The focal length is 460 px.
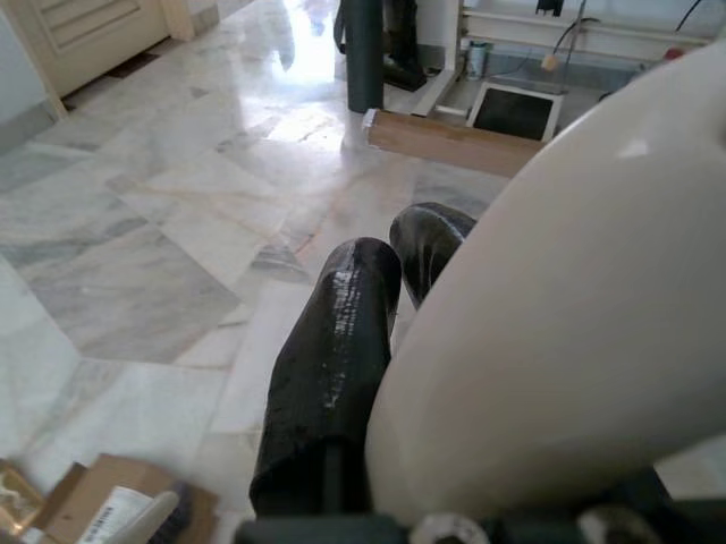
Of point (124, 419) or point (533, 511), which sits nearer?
point (533, 511)

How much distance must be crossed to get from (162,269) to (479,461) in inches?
42.48

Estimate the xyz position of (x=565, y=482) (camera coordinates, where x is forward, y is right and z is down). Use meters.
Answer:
(0.068, 0.030, 0.032)

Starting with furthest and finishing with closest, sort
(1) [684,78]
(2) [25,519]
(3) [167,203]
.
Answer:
(3) [167,203]
(2) [25,519]
(1) [684,78]

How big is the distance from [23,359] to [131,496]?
405 millimetres

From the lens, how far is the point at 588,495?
0.069 m

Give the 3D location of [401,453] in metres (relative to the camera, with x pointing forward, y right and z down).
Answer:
(0.079, 0.007, 0.032)

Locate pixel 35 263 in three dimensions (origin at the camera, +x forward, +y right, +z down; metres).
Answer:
(1.062, -0.761, -0.012)

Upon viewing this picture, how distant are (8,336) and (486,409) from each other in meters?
1.144

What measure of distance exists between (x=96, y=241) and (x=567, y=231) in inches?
48.90

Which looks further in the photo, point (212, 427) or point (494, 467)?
point (212, 427)

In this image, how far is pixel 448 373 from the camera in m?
0.076

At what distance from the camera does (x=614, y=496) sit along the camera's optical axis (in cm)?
6.8

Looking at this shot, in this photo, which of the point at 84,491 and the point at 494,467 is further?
the point at 84,491

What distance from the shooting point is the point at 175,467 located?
761 mm

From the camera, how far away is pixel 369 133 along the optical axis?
1.299 meters

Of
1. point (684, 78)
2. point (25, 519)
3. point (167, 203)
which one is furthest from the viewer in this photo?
point (167, 203)

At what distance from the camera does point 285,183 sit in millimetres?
1231

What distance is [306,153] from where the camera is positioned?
131.7cm

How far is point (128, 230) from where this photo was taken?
1130 millimetres

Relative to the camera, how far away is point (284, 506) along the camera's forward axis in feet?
0.262

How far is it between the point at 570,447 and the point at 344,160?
1.271 metres

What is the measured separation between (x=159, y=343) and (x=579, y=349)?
0.966 m
